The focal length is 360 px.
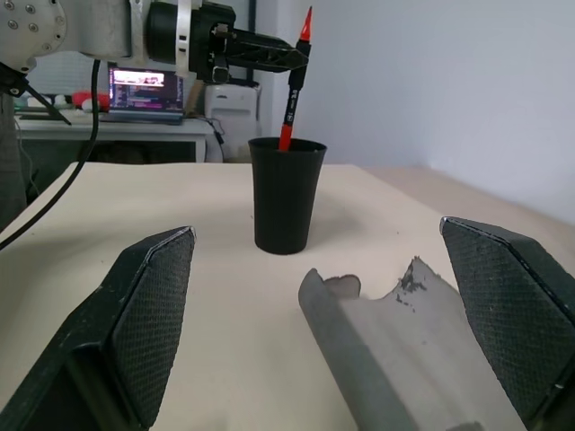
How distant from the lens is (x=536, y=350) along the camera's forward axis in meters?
0.07

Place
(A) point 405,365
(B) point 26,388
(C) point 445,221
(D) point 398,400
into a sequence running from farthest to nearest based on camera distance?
(A) point 405,365, (D) point 398,400, (C) point 445,221, (B) point 26,388

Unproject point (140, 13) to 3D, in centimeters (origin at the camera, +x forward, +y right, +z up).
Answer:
(28.8, -11.8, 16.3)

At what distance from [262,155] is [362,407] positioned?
0.23 metres

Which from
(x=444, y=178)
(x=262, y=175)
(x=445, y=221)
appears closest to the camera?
(x=445, y=221)

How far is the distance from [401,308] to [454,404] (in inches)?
3.78

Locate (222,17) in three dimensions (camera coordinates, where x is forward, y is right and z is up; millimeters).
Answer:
(302, -54, 167)

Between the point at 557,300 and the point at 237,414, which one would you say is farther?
the point at 237,414

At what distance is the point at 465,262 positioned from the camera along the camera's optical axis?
0.291ft

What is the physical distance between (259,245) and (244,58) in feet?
0.64

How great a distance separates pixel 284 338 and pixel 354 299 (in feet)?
0.27

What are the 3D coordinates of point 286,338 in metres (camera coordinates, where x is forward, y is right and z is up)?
(0.264, 0.001, -0.094)

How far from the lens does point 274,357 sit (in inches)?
9.66

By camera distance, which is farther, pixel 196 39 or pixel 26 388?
pixel 196 39

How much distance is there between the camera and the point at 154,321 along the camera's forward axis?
2.80 inches

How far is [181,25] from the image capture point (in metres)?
0.29

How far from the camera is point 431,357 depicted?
0.834 ft

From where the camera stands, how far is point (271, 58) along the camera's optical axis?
0.32 m

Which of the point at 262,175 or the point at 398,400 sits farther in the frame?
the point at 262,175

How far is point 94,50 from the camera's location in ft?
0.95

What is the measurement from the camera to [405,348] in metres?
0.26

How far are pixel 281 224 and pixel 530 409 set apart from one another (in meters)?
0.31
